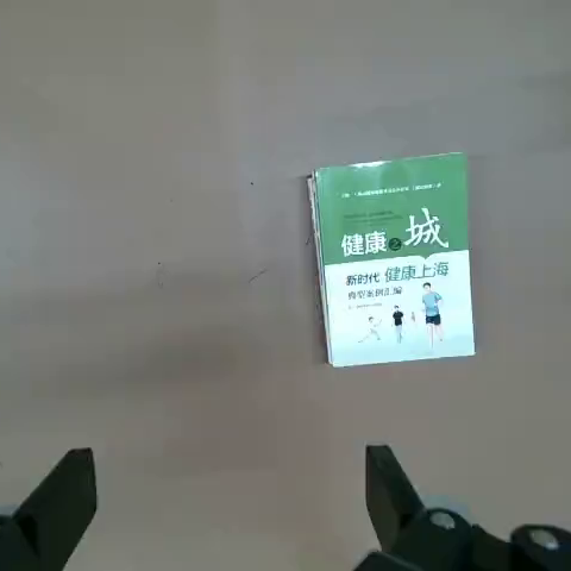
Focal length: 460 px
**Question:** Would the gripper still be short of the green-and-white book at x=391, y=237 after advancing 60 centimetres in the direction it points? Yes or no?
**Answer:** no

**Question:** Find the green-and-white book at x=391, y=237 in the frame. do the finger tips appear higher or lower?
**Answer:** lower

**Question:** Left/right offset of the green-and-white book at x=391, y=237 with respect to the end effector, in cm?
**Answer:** 16.2 right

